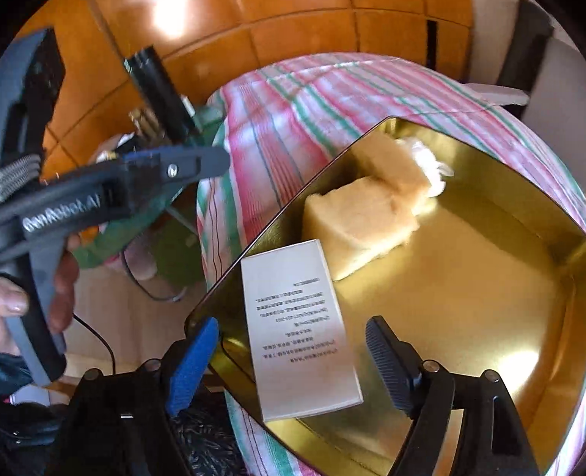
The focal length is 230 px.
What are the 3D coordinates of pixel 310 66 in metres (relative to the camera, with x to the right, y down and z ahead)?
(0.048, -0.458, 0.498)

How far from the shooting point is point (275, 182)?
0.825ft

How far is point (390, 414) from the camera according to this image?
0.113 metres

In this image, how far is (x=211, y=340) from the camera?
0.099 m

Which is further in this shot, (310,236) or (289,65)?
(289,65)

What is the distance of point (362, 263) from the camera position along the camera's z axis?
16.1cm

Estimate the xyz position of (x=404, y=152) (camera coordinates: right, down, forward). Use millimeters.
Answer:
(88, -69, 162)

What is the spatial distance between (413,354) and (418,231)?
0.136 metres

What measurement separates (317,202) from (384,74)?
48.2cm

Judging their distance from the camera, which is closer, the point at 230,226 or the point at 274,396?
the point at 274,396

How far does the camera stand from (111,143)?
1.408 ft

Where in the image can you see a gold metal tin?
(539, 201)

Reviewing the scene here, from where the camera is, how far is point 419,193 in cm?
15.7

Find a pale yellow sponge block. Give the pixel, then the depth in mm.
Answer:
[361,220], 147 mm

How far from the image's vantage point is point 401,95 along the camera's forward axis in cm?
33.5

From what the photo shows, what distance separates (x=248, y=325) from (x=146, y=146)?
535 mm

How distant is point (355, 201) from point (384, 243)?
1.39 inches

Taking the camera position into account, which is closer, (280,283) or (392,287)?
(280,283)

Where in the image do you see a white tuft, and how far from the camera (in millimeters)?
(433, 160), 182 millimeters

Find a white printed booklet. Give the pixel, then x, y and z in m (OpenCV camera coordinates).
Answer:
(300, 334), at (0.004, 0.047, 0.107)

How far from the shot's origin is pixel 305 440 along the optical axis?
0.312 ft
